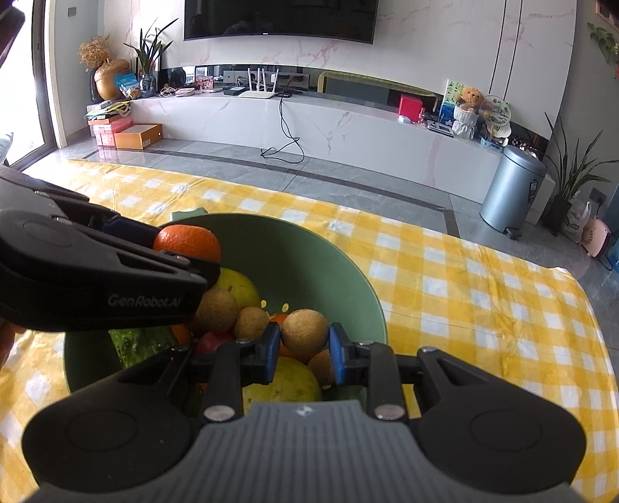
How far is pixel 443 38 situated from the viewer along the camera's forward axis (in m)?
1.084

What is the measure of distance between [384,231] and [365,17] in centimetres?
142.9

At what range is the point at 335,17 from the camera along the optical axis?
112.6 cm

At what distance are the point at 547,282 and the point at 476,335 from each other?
0.206m

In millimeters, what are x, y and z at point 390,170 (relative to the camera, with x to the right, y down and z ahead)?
(457, -484, 1462)

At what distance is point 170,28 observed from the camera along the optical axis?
138.8 centimetres

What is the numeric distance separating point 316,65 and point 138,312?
1.774 m

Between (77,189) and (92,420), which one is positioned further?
(77,189)

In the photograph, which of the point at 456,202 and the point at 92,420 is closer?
the point at 92,420

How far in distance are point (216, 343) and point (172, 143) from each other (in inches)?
73.87

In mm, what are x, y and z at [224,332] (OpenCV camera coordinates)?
(-51, 45, 175)

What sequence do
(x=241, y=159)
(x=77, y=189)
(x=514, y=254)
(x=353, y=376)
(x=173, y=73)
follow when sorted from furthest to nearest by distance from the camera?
(x=173, y=73) > (x=241, y=159) > (x=514, y=254) > (x=77, y=189) > (x=353, y=376)

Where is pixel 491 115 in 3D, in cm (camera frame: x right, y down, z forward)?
(103.8, -80.8, 121.3)

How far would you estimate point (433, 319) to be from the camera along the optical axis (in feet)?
0.864

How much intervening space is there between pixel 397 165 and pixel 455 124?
0.428 meters

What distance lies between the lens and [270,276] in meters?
0.241

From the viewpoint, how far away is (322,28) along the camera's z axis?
1.190 meters

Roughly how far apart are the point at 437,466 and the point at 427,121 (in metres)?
1.682

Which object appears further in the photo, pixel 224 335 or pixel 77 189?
pixel 77 189

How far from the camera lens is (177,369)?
0.242 ft

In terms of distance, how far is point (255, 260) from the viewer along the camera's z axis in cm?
23.6

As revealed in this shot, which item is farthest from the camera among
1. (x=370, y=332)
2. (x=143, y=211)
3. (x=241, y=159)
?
(x=241, y=159)

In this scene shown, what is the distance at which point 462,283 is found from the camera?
0.304 meters
